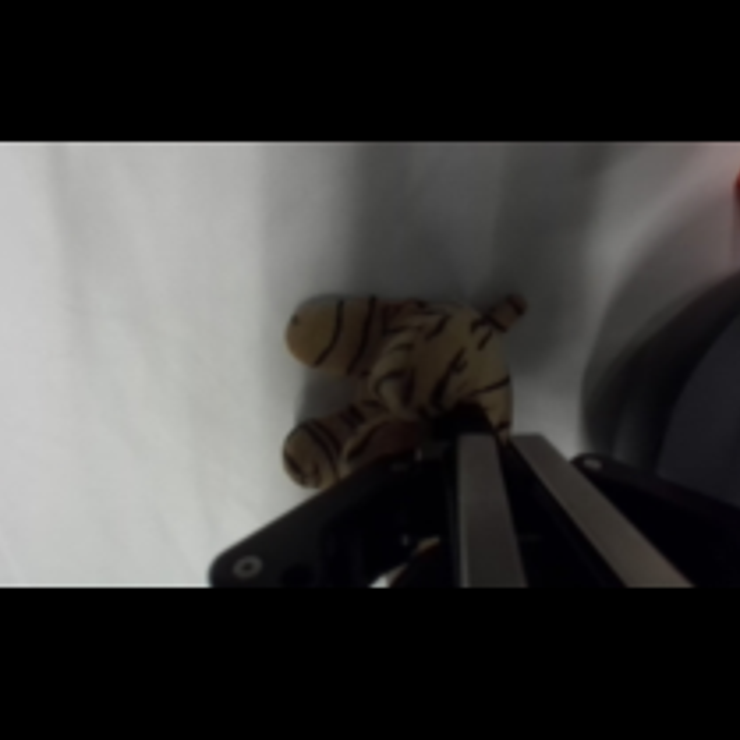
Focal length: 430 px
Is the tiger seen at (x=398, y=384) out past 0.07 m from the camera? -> yes
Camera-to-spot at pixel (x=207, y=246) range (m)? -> 0.187
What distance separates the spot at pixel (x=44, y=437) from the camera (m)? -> 0.204
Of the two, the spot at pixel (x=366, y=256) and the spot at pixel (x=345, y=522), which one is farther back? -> spot at pixel (x=366, y=256)
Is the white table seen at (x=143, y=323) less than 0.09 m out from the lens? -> no
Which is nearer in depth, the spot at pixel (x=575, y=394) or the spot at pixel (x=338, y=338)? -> spot at pixel (x=338, y=338)
